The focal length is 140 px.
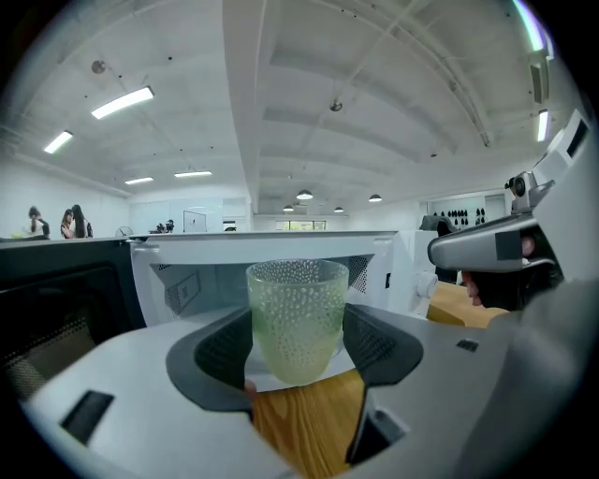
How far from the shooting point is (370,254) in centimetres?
19.9

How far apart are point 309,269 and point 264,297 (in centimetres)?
4.9

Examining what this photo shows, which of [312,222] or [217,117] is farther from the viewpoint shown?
[312,222]

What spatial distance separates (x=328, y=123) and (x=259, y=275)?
4194 millimetres

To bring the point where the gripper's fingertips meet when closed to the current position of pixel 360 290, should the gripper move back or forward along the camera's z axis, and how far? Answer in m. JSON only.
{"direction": "forward", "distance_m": 0.109}

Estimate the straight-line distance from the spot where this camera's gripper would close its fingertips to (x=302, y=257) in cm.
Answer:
5.9

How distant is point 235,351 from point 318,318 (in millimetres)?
52

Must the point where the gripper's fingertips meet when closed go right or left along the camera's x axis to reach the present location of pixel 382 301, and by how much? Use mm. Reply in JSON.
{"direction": "right", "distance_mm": 127}

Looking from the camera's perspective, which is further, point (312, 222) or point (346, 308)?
point (312, 222)

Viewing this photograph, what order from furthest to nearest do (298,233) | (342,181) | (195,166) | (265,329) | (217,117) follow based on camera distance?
(342,181) > (195,166) > (217,117) > (298,233) > (265,329)

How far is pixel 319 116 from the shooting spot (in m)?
2.764

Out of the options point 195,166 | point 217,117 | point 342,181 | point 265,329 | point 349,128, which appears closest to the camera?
point 265,329

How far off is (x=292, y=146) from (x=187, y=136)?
9.730 ft

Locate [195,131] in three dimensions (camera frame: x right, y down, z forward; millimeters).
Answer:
(-2613, -2692, 2567)

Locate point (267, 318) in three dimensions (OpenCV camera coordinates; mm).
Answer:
(-19, 48, 76)

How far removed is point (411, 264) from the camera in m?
0.174

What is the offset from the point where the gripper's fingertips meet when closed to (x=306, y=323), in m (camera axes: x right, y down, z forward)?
(-0.004, -0.005, -0.037)

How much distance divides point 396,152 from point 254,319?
19.119 ft

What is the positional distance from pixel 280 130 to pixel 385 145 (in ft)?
10.671

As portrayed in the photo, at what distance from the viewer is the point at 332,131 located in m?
3.258

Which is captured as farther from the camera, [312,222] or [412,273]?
[312,222]

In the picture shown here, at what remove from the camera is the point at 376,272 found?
0.193 m

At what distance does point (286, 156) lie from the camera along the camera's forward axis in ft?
13.858

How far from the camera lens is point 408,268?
0.177m

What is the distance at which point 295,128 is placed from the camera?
10.396 ft

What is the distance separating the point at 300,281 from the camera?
0.114 meters

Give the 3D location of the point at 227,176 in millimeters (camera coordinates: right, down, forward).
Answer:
(-2771, -2416, 4917)
